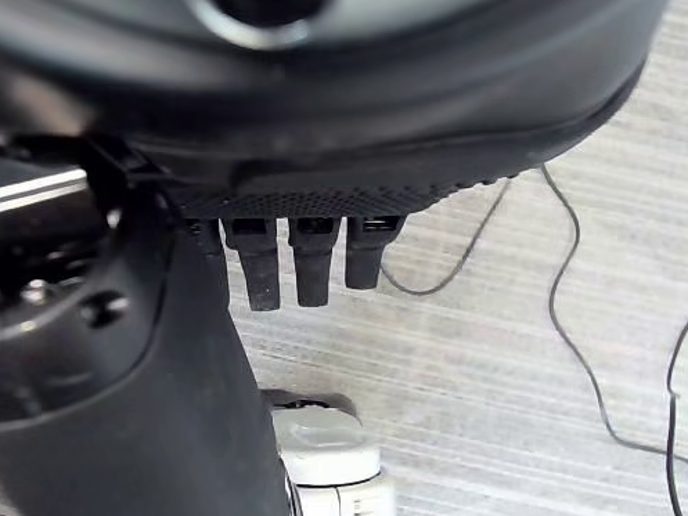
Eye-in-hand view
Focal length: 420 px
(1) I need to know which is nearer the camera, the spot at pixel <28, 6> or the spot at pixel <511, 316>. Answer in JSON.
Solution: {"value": "spot at pixel <28, 6>"}
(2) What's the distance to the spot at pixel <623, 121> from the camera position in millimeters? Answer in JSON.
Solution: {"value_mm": 705}
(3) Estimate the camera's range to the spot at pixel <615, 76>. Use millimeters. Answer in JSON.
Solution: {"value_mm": 79}
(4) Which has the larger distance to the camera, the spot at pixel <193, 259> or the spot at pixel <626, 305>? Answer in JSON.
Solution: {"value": "spot at pixel <626, 305>"}
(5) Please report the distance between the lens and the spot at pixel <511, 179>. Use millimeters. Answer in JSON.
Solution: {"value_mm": 683}
